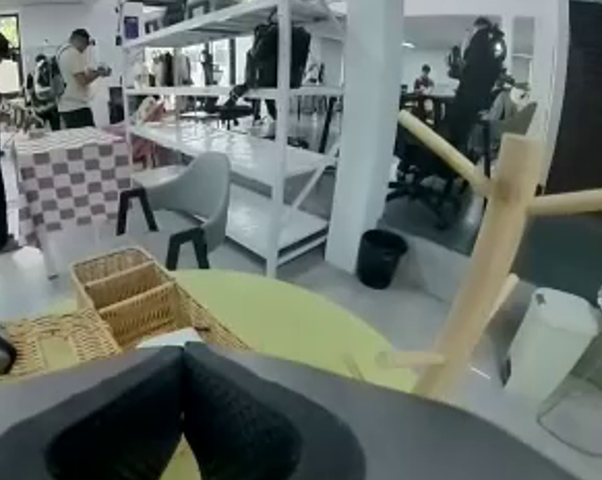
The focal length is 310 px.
> For this image, is the camera closer to the box at (118, 284) or not, when compared with point (478, 212)?
yes
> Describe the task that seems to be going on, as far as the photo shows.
The gripper is positioned over a table with a wicker basket and a wooden stand, but the exact task isn't clear.
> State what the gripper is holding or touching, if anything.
The gripper does not appear to be holding anything.
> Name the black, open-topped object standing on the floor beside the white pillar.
A trash bin
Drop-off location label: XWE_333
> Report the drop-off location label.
XWE_333
